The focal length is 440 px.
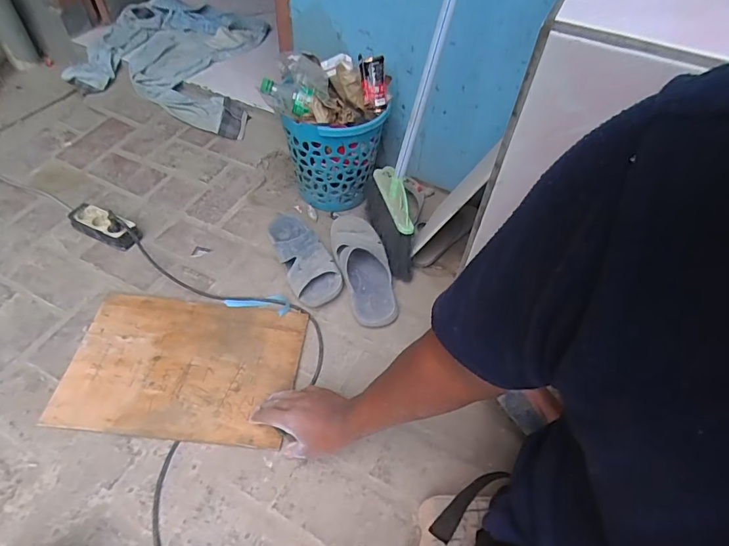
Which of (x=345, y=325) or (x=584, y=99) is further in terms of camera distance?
(x=345, y=325)

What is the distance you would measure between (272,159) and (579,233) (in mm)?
1055

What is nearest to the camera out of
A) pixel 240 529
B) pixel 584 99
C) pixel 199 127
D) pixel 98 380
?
pixel 584 99

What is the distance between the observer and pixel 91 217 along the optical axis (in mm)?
966

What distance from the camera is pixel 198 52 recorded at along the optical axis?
4.510ft

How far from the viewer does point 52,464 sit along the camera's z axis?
2.314 ft

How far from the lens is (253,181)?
109.9 cm

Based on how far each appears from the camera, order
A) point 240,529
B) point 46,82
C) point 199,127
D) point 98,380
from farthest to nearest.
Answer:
1. point 46,82
2. point 199,127
3. point 98,380
4. point 240,529

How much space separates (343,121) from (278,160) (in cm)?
32.4

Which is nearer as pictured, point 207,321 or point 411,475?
point 411,475

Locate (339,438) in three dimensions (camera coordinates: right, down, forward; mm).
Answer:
(-35, 232, 617)

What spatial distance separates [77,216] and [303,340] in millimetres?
596

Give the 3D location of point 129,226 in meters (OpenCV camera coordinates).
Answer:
(-0.499, -0.098, 0.933)

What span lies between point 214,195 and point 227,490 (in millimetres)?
675

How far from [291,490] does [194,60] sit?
4.083ft

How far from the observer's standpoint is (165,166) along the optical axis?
1.135 m

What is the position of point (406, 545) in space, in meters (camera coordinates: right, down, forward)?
(0.059, 0.386, 0.623)

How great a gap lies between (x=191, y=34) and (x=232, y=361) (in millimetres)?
1187

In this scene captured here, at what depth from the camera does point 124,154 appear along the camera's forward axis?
45.73 inches

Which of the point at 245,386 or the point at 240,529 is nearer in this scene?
the point at 240,529

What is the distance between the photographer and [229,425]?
0.729 m

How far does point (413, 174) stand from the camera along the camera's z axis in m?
1.145

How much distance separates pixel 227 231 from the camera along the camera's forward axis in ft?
3.299
